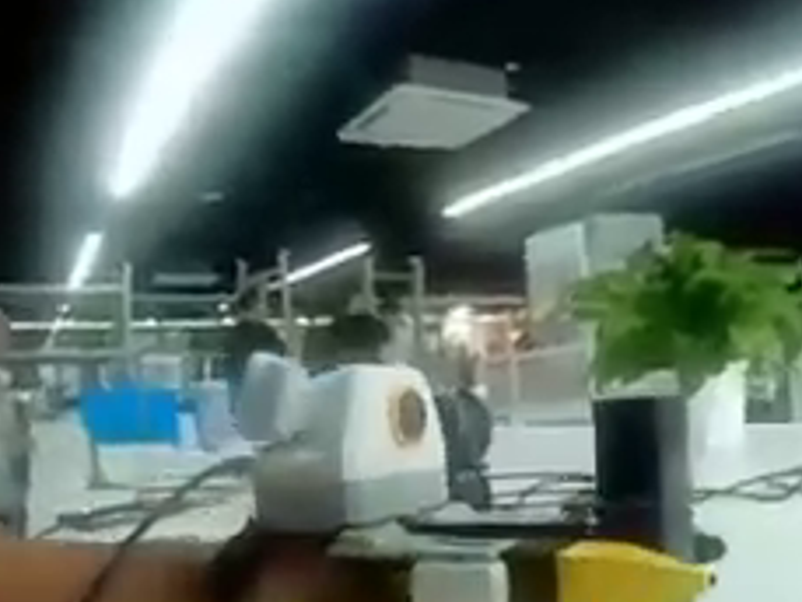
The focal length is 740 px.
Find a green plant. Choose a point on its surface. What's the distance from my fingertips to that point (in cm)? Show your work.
Where the fingertips would meet: pixel (548, 578), depth: about 12.8 cm
Green plant: pixel (688, 309), depth: about 96.0 cm
Ahead = object depth - fingertip depth = 96.0 - 12.8 = 83.2 cm
Right of the fingertips: about 25.7 cm
Down from the fingertips: about -1.2 cm
Straight-line distance = sqrt(ahead^2 + right^2 + down^2) = sqrt(83.2^2 + 25.7^2 + (-1.2)^2) = 87.1 cm
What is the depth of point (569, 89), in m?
4.44
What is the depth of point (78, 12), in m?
3.05
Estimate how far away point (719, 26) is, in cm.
370.6
